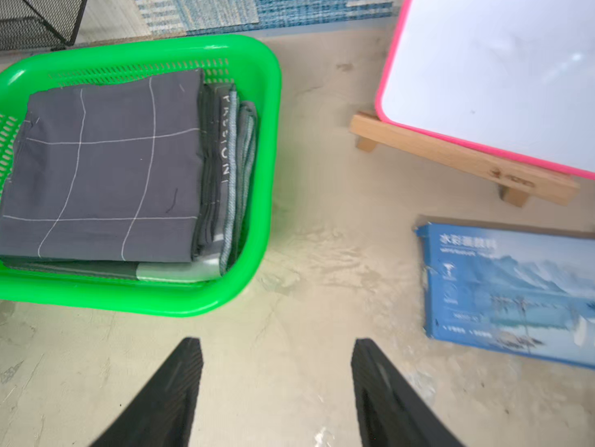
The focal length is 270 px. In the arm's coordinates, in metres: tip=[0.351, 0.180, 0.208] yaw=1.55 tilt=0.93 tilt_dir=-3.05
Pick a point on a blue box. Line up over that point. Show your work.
Blue box: at (570, 300)
Spot straight below the gripper: (309, 350)
Gap right in the image ≈ 0.223 m
Gap up in the image ≈ 0.037 m
Image right, in the arm's axes = (cos(yaw), sin(yaw)) = (cos(1.55), sin(1.55)) = (0.021, 1.000)
Image up, in the arm's axes = (-sin(yaw), cos(yaw)) = (-1.000, 0.021)
Move = gap right × image right + gap up × image up = 0.223 × (0.021, 1.000) + 0.037 × (-1.000, 0.021) = (-0.032, 0.224) m
Goal = tip + move = (0.351, 0.180) + (-0.032, 0.224) = (0.319, 0.404) m
Distance to move = √((-0.032)² + 0.224²) = 0.226 m
Lined up before the move (within 0.02 m)? 0.226 ≥ 0.02, so no
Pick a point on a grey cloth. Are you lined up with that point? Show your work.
Grey cloth: at (100, 193)
Spot straight below the gripper: (309, 350)
Gap right in the image ≈ -0.221 m
Gap up in the image ≈ 0.144 m
Image right, in the arm's axes = (cos(yaw), sin(yaw)) = (cos(1.55), sin(1.55)) = (0.021, 1.000)
Image up, in the arm's axes = (-sin(yaw), cos(yaw)) = (-1.000, 0.021)
Move = gap right × image right + gap up × image up = -0.221 × (0.021, 1.000) + 0.144 × (-1.000, 0.021) = (-0.149, -0.218) m
Goal = tip + move = (0.351, 0.180) + (-0.149, -0.218) = (0.202, -0.038) m
Distance to move = √((-0.149)² + (-0.218)²) = 0.264 m
Lined up (within 0.02 m)? 0.264 ≥ 0.02, so no
